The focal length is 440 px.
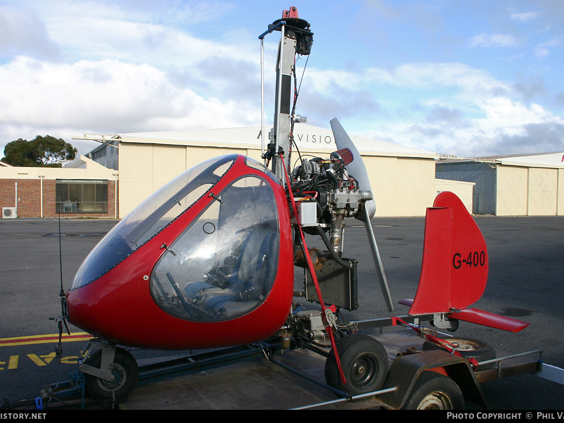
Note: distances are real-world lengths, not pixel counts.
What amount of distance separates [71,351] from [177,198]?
3.22 metres

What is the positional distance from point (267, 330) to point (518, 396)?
270cm

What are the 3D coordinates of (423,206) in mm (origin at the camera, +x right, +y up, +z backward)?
(13508, 458, -41719)

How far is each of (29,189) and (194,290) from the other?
3474 centimetres

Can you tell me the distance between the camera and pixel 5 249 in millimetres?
14250

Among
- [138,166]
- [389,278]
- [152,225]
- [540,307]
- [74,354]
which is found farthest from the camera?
[138,166]

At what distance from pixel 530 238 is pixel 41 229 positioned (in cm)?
2399

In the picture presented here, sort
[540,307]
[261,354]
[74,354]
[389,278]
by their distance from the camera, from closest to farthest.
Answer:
1. [261,354]
2. [74,354]
3. [540,307]
4. [389,278]

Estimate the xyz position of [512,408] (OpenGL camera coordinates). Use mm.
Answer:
(2094, -1792, -3979)

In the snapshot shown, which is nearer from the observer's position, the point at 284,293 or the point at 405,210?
the point at 284,293

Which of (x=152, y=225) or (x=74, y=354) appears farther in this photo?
(x=74, y=354)

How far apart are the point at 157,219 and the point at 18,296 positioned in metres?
6.32

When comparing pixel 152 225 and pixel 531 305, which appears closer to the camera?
pixel 152 225

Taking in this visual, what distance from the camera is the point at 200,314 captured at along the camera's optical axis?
3090 mm

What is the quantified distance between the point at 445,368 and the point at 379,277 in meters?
0.96

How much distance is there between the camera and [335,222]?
4000 millimetres

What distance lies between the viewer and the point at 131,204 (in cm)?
3266

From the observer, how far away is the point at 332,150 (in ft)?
118

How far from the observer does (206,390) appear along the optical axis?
11.2ft

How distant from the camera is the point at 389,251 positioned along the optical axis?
14813 millimetres

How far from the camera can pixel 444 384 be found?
11.0 ft

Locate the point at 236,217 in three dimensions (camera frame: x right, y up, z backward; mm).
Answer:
(-346, -45, -3305)

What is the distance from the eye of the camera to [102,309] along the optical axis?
2947mm
